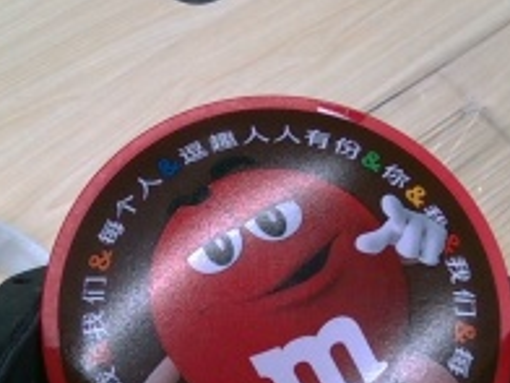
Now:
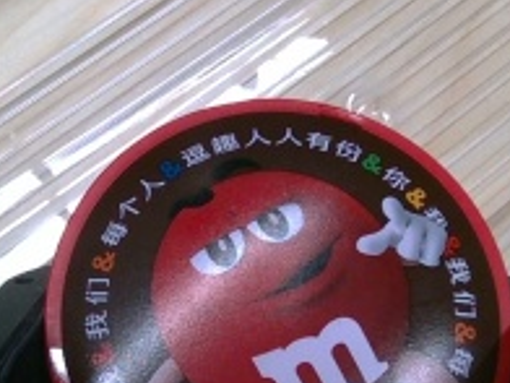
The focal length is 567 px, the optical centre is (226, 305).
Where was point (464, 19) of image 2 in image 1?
hidden
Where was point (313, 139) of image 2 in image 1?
moved
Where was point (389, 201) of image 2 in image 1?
moved
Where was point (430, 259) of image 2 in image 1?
moved
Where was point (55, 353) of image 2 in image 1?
moved
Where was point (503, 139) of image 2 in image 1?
hidden
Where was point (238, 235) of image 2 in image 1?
moved
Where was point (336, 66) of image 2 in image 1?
hidden
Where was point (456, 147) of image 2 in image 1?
hidden
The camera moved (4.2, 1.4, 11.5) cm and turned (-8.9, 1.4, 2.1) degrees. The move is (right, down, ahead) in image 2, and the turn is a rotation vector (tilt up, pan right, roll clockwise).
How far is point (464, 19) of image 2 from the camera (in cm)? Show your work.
Same point in image 1: hidden, so can't triangulate
Estimated depth ≈ 18.9 cm
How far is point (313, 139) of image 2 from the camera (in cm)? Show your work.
Same point in image 1: it moved, so can't triangulate
Estimated depth ≈ 9.0 cm
